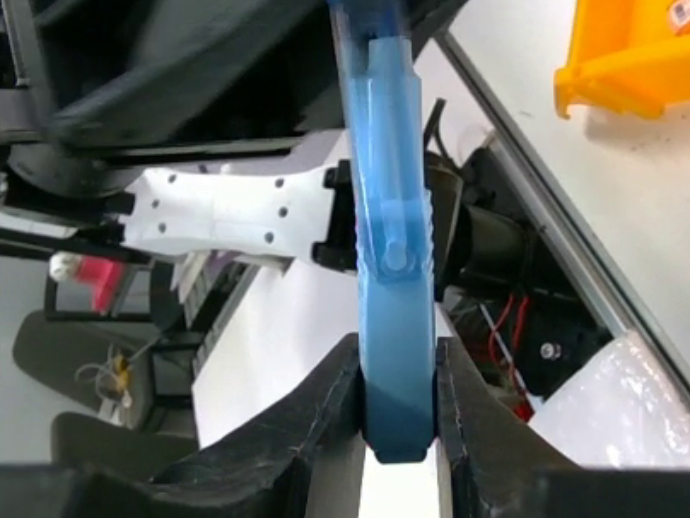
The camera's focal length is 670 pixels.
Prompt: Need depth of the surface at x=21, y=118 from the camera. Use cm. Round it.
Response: 14 cm.

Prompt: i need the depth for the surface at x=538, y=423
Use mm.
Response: 420 mm.

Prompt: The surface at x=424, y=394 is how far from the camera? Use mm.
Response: 105 mm.

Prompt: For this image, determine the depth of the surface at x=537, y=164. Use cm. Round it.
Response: 48 cm.

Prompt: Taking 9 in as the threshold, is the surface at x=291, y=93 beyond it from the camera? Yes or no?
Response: No.

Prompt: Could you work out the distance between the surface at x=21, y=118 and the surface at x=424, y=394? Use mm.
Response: 99 mm.

